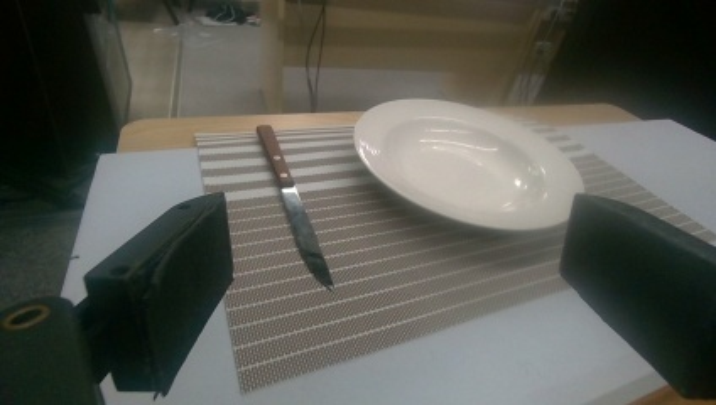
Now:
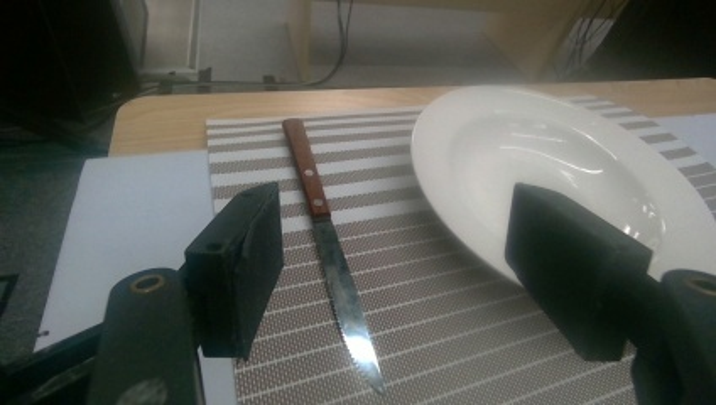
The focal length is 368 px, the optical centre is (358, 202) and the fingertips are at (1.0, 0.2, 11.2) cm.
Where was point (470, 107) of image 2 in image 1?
[400, 113]
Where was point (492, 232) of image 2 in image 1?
[421, 191]
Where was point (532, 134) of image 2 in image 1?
[447, 130]
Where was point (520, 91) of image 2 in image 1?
[440, 102]
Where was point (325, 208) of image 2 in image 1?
[290, 179]
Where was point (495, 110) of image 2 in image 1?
[420, 115]
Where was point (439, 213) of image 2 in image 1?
[379, 177]
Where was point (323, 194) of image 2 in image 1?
[288, 171]
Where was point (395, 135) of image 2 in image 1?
[348, 138]
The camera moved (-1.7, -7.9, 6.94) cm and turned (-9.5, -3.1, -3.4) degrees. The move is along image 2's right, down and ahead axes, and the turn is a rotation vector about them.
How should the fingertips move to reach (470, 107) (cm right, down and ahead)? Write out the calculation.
Same point in image 1: (400, 113)
Lens distortion: small
Without the rotation = (400, 113) rotated by (9.5, 3.1, 3.4) degrees = (431, 48)
Shift in y = 48 − 107 = -59 px
Pixels from centre = 48 − 202 = -154 px
Depth = (focal length × move down − pixels from centre × move ahead) ÷ shift = (368 × (-7.9) − (-154) × 6.94) ÷ (-59) = (-2907.2 − (-1068.76)) ÷ (-59) = -1838.44 ÷ (-59) = 31.2 cm
Right of the camera = (x − centre x) × depth ÷ focal length = (470 − 358) × 31.2 ÷ 368 = 9.5 cm
Down from the camera = (y − centre y) × depth ÷ focal length = (107 − 202) × 31.2 ÷ 368 = -8.1 cm
From the fingertips = (right, down, depth) − fingertips = (9.5, -8.1, 31.2) − (1.0, 0.2, 11.2) = (8.5, -8.3, 20.0) cm
Between the fingers? no
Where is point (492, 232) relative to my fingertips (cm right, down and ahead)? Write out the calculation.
Same point in image 1: (421, 191)
Lens distortion: small
Without the rotation = (421, 191) rotated by (9.5, 3.1, 3.4) degrees = (445, 133)
Shift in y = 133 − 232 = -99 px
Pixels from centre = 133 − 202 = -69 px
Depth = (focal length × move down − pixels from centre × move ahead) ÷ shift = (368 × (-7.9) − (-69) × 6.94) ÷ (-99) = (-2907.2 − (-478.86)) ÷ (-99) = -2428.34 ÷ (-99) = 24.5 cm
Right of the camera = (x − centre x) × depth ÷ focal length = (492 − 358) × 24.5 ÷ 368 = 8.9 cm
Down from the camera = (y − centre y) × depth ÷ focal length = (232 − 202) × 24.5 ÷ 368 = 2.0 cm
From the fingertips = (right, down, depth) − fingertips = (8.9, 2.0, 24.5) − (1.0, 0.2, 11.2) = (7.9, 1.8, 13.3) cm
Between the fingers? no
